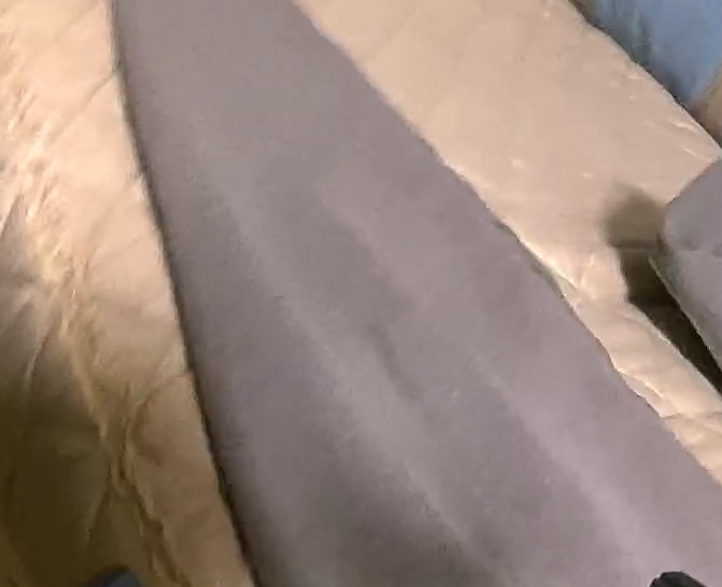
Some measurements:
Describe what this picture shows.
A long piece of soft greyish fabric lies over a creased, cream-coloured quilted cover, with part of another greyish item at the right edge and something blue in the top right corner.
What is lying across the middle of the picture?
It is a long piece of soft, grey-brown fabric.
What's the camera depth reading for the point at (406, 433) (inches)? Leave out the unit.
8.8
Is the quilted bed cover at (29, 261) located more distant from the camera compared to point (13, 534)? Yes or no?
Yes
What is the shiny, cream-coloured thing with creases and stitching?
It looks like a quilted bed cover.
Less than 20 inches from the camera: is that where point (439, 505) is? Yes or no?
Yes
